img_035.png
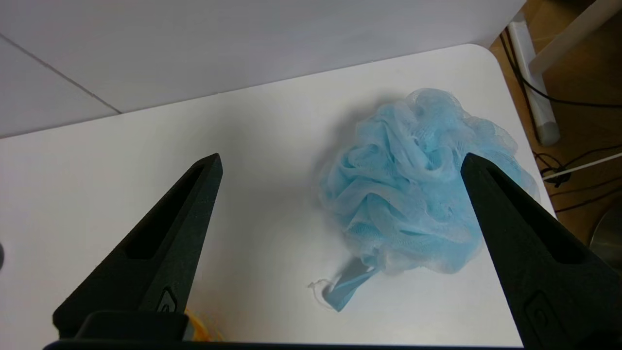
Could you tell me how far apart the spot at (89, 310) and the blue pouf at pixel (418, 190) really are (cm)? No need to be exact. 17
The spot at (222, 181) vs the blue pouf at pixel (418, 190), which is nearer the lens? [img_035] blue pouf at pixel (418, 190)
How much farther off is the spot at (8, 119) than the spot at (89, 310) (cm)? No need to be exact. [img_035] 25
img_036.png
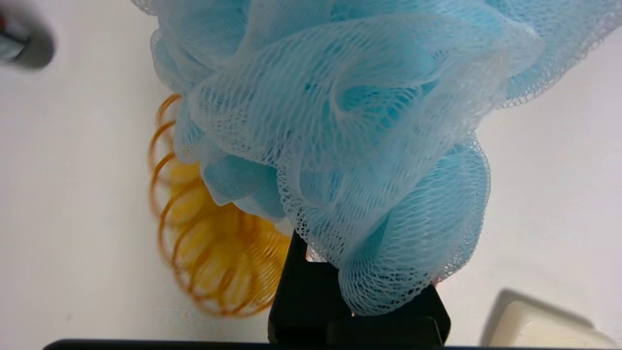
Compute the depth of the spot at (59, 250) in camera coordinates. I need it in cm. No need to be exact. 30
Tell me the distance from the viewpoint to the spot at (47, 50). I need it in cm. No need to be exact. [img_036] 29
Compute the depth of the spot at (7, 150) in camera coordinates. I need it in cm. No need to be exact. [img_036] 30
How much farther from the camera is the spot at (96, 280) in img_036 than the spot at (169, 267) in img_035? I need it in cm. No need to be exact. 22
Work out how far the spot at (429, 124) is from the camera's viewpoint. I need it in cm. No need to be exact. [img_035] 20
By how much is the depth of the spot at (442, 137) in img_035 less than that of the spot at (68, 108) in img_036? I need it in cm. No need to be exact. 10
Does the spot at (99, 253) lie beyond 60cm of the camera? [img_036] nope
